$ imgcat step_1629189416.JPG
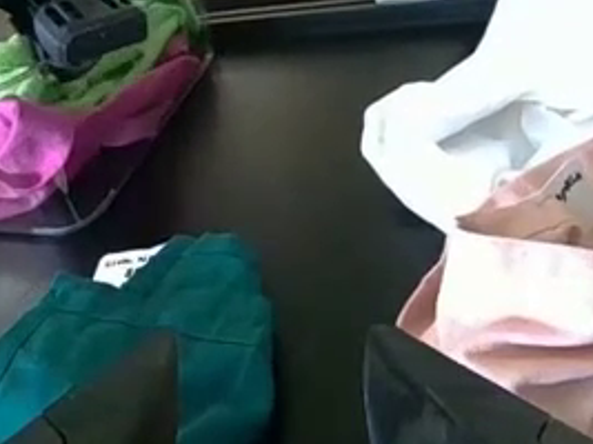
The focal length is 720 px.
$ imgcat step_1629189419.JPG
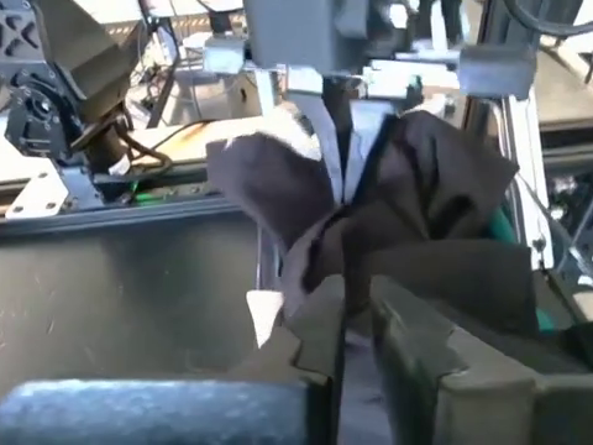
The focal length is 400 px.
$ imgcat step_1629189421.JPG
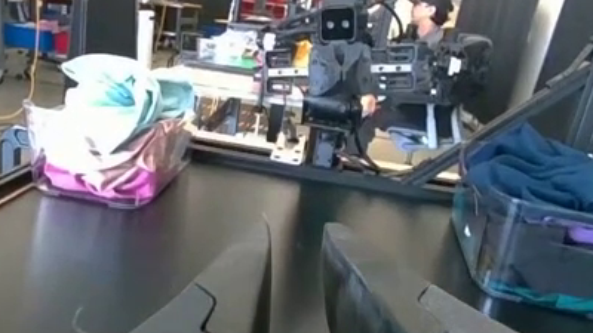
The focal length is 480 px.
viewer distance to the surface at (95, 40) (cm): 336
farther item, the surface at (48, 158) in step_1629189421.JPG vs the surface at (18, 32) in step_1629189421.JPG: surface at (18, 32) in step_1629189421.JPG
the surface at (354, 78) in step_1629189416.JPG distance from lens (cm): 49
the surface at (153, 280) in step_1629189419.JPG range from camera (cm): 33
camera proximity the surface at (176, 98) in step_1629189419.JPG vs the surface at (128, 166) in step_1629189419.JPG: surface at (128, 166) in step_1629189419.JPG
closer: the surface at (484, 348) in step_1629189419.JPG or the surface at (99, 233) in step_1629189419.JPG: surface at (484, 348) in step_1629189419.JPG
